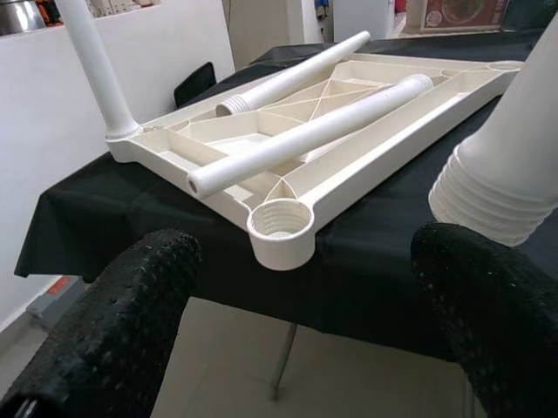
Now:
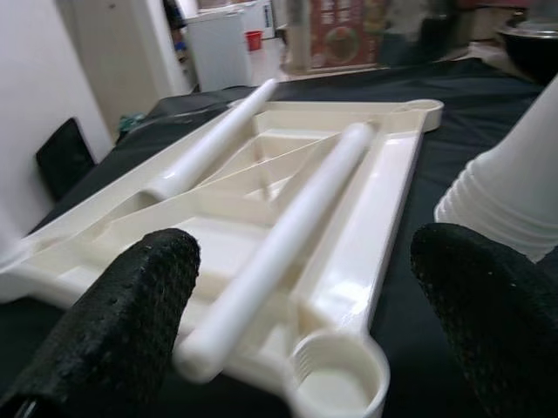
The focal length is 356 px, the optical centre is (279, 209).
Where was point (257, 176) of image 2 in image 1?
[311, 107]
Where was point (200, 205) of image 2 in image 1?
[258, 121]
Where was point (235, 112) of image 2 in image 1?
[318, 57]
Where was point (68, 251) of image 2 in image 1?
[161, 137]
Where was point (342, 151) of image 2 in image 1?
[385, 92]
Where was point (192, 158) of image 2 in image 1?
[266, 87]
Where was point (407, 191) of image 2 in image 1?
[438, 136]
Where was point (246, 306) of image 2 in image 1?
[239, 169]
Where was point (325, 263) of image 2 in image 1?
[322, 168]
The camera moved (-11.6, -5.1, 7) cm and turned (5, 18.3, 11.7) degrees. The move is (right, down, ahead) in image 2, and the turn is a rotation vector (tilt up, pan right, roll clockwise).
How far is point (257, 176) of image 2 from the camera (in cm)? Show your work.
Match in image 1: (311, 107)
Lens distortion: small
Without the rotation = (311, 107) rotated by (-5, -18.3, -11.7) degrees = (178, 145)
Parallax in x = 178 - 257 = -79 px
Pixels from centre = 178 - 279 = -101 px
Depth = (focal length · move right - pixels from centre · move ahead) / parallax = (356 · (-11.6) - (-101) · 7) / (-79) = (-4129.6 - (-707)) / (-79) = -3422.6 / (-79) = 43.3 cm
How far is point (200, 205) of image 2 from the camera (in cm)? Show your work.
Match in image 1: (258, 121)
Lens distortion: small
Without the rotation = (258, 121) rotated by (-5, -18.3, -11.7) degrees = (124, 166)
Parallax in x = 124 - 200 = -76 px
Pixels from centre = 124 - 279 = -155 px
Depth = (focal length · move right - pixels from centre · move ahead) / parallax = (356 · (-11.6) - (-155) · 7) / (-76) = (-4129.6 - (-1085)) / (-76) = -3044.6 / (-76) = 40.1 cm
